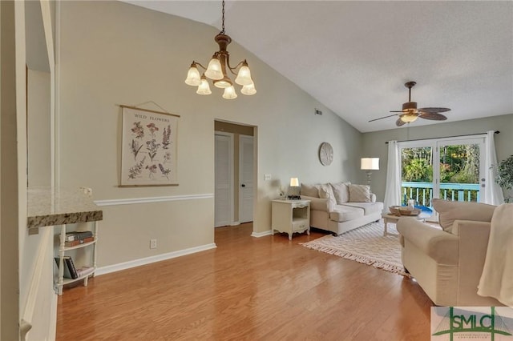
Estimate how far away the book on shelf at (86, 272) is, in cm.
256.6
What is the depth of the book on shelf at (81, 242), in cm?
246.9
